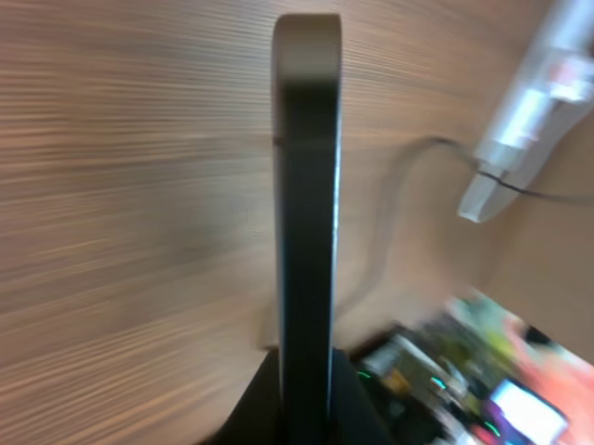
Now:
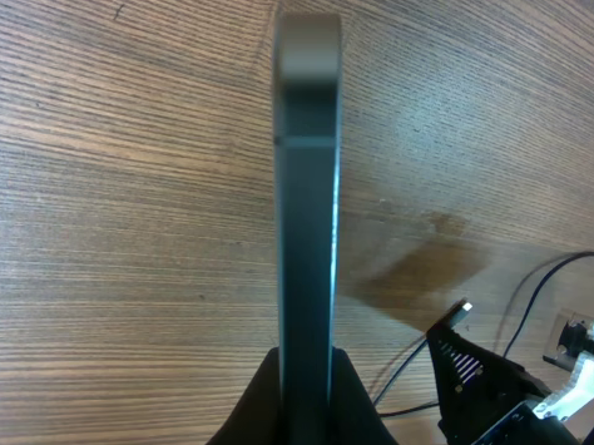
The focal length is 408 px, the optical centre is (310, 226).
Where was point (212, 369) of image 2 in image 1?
[60, 376]
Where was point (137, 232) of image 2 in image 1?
out of view
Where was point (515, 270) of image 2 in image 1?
[367, 175]
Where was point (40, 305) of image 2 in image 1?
out of view
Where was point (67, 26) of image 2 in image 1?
out of view
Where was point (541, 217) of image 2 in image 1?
[378, 116]
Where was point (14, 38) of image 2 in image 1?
out of view
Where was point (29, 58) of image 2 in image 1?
out of view
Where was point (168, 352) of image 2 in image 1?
out of view
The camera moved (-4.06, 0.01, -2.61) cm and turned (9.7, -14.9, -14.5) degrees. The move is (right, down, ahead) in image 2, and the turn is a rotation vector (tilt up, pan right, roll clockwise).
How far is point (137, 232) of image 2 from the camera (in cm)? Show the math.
Same point in image 1: out of view, so can't triangulate
Estimated depth ≈ 21.1 cm
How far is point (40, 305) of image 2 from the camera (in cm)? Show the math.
Same point in image 1: out of view, so can't triangulate
Estimated depth ≈ 21.5 cm
